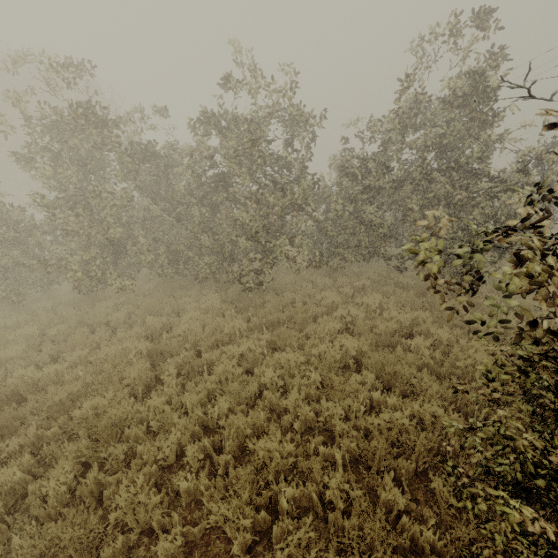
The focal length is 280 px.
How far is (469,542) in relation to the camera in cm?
298

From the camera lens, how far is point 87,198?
327 inches

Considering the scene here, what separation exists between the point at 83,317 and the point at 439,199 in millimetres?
11058

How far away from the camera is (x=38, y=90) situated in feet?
76.2

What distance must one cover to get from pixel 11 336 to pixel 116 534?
281 inches

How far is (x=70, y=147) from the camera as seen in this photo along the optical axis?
8.04 metres

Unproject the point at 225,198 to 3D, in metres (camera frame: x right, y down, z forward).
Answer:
(-1.75, -2.65, 9.26)

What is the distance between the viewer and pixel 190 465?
4.42 m

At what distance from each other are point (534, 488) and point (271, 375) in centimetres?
396

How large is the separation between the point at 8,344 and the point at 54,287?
6.06 metres

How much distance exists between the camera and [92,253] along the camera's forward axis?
8.90 metres

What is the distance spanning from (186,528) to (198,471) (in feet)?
3.13

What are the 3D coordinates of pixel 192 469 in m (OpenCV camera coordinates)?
(-1.24, 2.72, 4.05)

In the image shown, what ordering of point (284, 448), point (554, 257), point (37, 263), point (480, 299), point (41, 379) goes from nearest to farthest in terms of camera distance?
point (554, 257) < point (284, 448) < point (41, 379) < point (480, 299) < point (37, 263)

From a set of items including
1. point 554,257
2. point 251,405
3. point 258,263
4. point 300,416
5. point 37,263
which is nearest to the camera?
point 554,257

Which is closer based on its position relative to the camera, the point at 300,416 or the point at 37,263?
the point at 300,416

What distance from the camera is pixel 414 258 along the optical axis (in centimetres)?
936

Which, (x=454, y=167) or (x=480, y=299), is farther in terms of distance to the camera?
(x=480, y=299)

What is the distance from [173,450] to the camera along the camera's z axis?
4380 mm

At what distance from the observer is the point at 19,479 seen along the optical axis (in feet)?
13.6

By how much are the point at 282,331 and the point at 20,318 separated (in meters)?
8.70

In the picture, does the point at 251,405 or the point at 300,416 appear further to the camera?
the point at 251,405

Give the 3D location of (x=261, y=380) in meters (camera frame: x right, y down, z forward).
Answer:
(-0.33, 1.99, 5.51)
